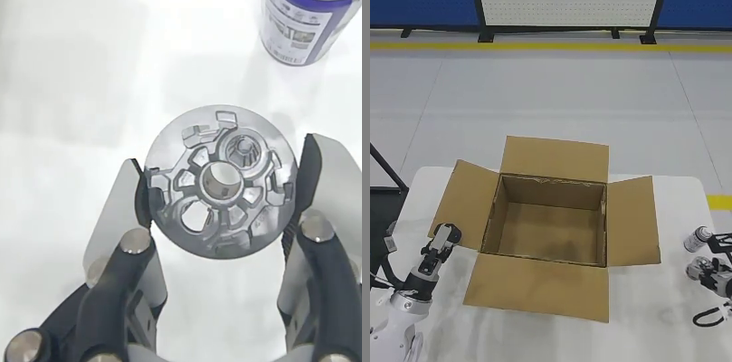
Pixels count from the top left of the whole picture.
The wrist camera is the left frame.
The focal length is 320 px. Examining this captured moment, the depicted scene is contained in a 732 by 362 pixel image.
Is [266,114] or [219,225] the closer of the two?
[219,225]

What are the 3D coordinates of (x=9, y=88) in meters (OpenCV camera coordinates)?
(-0.118, -0.062, 0.235)

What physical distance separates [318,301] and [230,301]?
6.08 inches

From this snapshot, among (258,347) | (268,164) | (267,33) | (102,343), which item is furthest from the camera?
(258,347)

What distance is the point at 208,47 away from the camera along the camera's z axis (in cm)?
19.4

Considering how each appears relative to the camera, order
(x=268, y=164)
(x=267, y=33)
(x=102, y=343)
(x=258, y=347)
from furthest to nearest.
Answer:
(x=258, y=347)
(x=267, y=33)
(x=268, y=164)
(x=102, y=343)

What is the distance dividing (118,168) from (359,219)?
0.165 metres

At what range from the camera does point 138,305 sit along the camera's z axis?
88 mm

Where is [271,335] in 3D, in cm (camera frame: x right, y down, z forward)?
(5.7, 10.2, 21.1)

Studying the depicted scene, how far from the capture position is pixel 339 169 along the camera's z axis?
0.315 feet

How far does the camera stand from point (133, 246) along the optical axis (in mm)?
94

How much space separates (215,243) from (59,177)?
15.9 cm

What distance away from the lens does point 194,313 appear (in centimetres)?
22.2

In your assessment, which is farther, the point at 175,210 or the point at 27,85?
the point at 27,85

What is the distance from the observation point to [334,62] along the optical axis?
17.4 centimetres

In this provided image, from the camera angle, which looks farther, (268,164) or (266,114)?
(266,114)

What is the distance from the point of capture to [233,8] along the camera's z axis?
0.186 meters

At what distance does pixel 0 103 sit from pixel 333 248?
0.239 metres

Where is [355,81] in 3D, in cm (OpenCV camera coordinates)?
(10.2, -5.6, 17.3)

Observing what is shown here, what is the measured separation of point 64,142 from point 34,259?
8.6 centimetres

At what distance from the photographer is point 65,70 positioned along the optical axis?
222 millimetres

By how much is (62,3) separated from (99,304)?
20.7 cm

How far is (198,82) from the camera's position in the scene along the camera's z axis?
0.199 metres
